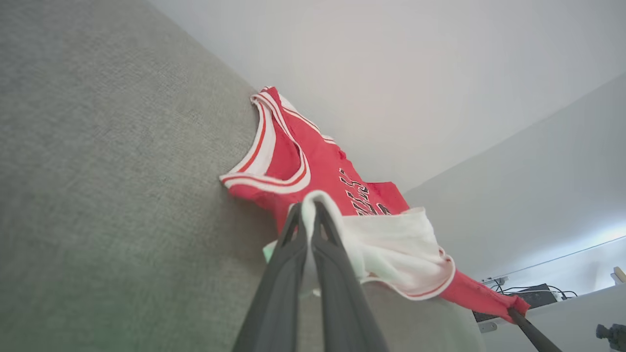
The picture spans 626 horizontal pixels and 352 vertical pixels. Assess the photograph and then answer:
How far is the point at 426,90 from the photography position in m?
0.521

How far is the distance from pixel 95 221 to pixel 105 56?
0.132 m

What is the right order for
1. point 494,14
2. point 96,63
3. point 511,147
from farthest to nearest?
point 511,147 > point 494,14 > point 96,63

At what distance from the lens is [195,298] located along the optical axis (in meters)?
0.129

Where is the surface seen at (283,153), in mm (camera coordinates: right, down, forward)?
(-32, -35, 255)

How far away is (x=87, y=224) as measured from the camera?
0.111 m

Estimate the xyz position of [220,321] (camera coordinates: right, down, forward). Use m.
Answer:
(-0.052, 0.076, 0.132)

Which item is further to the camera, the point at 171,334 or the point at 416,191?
the point at 416,191

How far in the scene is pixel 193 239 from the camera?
145mm

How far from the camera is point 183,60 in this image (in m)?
0.232

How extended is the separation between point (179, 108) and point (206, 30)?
35.2 centimetres

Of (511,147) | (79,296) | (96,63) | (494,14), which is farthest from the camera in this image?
(511,147)

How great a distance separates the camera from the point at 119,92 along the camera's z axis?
160 millimetres

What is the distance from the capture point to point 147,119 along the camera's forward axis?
0.540ft

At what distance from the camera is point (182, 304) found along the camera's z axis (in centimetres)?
12.3

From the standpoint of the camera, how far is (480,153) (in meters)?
0.636

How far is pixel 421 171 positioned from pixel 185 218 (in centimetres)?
66.1

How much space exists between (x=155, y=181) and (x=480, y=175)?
803 mm

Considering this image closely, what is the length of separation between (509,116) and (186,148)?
70.6 centimetres

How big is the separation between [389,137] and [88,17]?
1.858 feet

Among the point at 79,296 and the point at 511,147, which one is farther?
the point at 511,147

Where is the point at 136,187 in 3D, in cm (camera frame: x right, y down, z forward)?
(-10.3, 0.1, 13.6)

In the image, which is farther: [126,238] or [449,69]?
[449,69]
